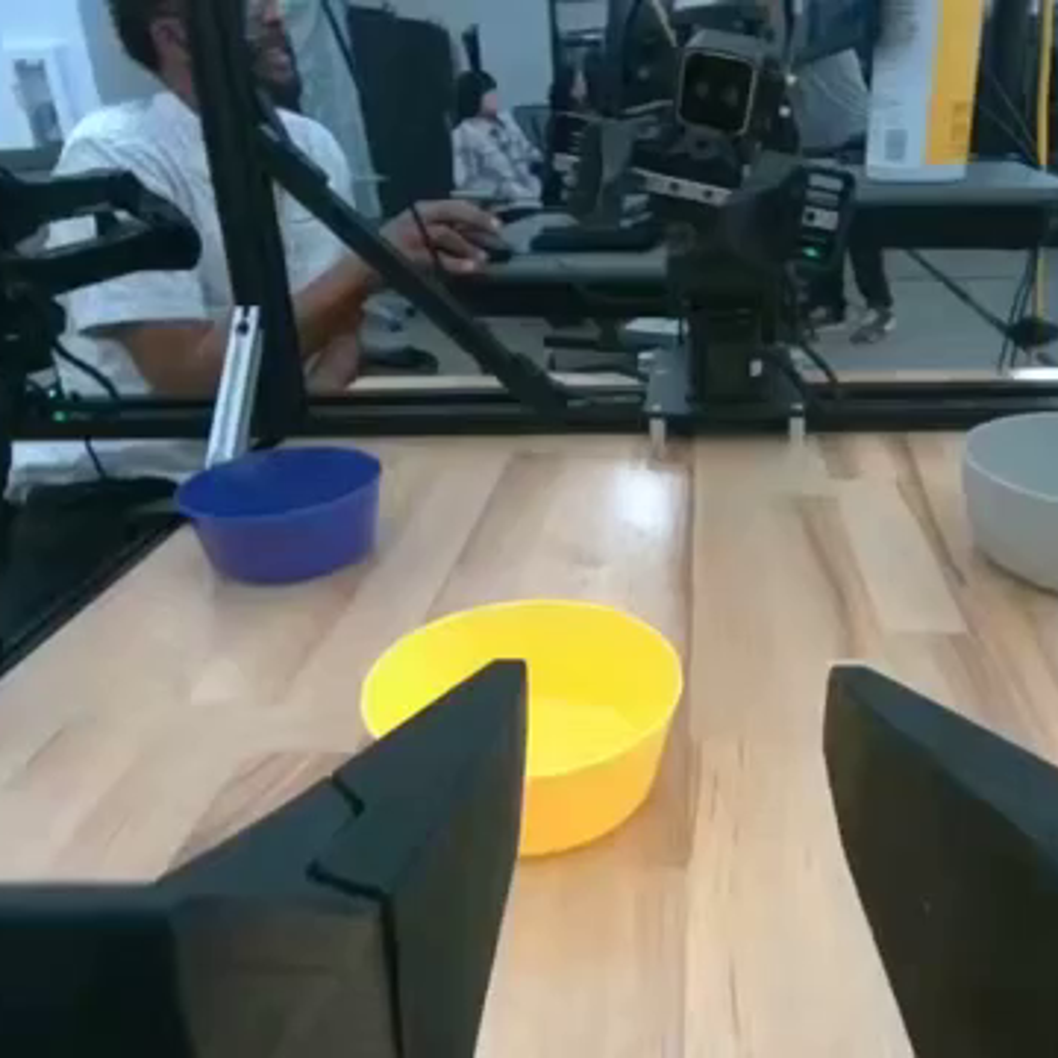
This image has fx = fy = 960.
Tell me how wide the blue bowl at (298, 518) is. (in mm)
98mm
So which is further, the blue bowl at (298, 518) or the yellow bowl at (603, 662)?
the blue bowl
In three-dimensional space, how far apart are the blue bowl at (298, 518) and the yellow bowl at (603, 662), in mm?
215mm
